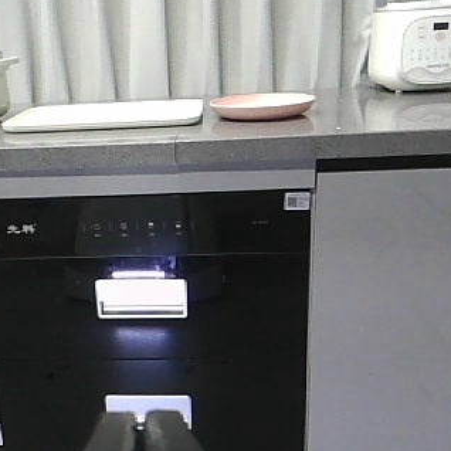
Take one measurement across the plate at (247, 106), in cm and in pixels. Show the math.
True span ≈ 18.1 cm
Opposite edges: (210, 106), (311, 106)
Apparent span = 311 - 210 = 101 px
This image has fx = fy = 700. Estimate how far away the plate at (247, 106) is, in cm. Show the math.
Distance from the camera = focal length × true span / apparent span = 700 × 18.1 / 101 = 125.4 cm
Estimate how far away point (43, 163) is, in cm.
117.6
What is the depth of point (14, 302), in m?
1.298
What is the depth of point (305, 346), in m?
1.271
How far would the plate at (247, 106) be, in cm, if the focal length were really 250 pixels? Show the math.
Distance from the camera = focal length × true span / apparent span = 250 × 18.1 / 101 = 44.8 cm
